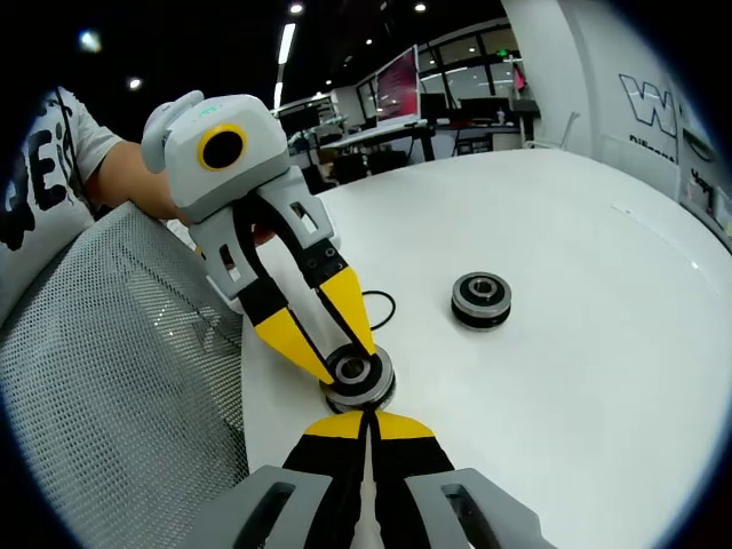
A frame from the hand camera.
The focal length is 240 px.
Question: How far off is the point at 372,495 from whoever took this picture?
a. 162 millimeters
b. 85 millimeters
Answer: b

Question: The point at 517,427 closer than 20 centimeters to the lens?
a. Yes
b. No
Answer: a

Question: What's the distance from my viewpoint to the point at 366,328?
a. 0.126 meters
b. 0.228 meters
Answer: a

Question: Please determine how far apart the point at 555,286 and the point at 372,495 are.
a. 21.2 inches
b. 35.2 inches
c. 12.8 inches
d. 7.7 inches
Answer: d

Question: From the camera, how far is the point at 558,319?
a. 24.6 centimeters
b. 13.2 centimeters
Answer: b

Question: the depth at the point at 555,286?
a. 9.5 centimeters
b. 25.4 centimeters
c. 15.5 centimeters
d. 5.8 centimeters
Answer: c

